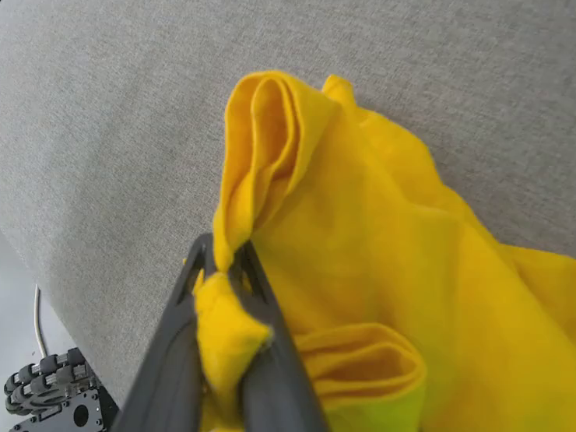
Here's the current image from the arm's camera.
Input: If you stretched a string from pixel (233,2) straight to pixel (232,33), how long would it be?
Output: 2.4 centimetres
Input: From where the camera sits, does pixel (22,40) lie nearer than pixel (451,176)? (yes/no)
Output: no
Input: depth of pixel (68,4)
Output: 30.6 centimetres
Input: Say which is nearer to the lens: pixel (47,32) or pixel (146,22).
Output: pixel (146,22)
